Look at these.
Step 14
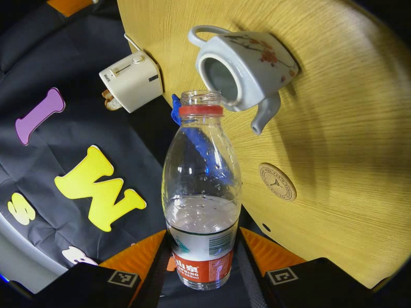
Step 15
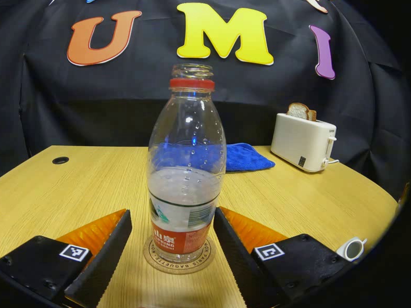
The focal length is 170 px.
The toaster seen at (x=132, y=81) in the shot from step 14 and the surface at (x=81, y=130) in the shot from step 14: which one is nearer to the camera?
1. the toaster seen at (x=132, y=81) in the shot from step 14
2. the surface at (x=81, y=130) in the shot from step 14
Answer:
1. the toaster seen at (x=132, y=81) in the shot from step 14
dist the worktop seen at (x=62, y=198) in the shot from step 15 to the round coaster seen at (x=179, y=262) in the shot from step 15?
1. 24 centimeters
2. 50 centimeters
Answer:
1. 24 centimeters
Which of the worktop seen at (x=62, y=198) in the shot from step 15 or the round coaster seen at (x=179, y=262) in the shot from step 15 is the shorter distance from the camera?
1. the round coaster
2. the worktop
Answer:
1. the round coaster
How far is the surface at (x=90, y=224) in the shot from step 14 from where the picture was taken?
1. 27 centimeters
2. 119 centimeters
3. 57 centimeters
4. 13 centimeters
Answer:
3. 57 centimeters
